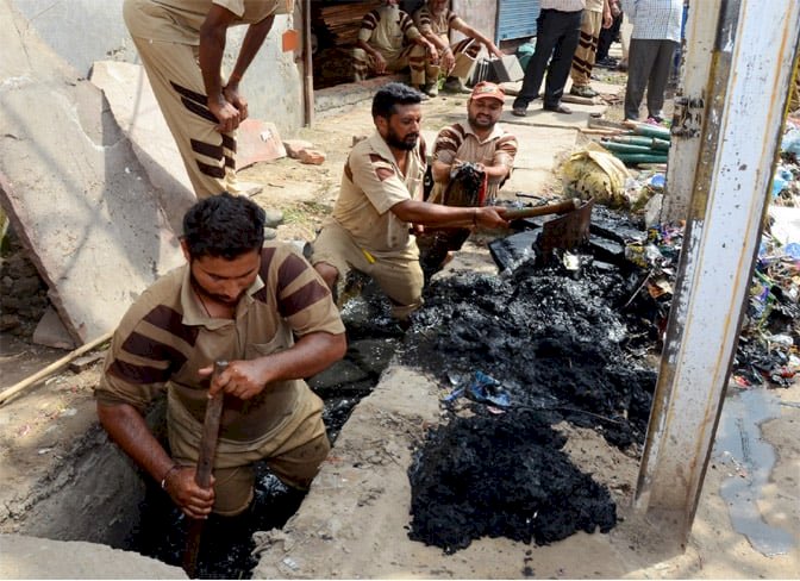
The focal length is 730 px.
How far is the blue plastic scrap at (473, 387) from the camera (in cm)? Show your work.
Endpoints: (444, 398), (511, 404)
Physical size ~ 29.8 cm
Apparent size = sqrt((511 - 444)**2 + (404 - 398)**2) = 67 px
Distance from the camera = focal length * physical size / apparent size = 730 * 29.8 / 67 = 324.7 cm
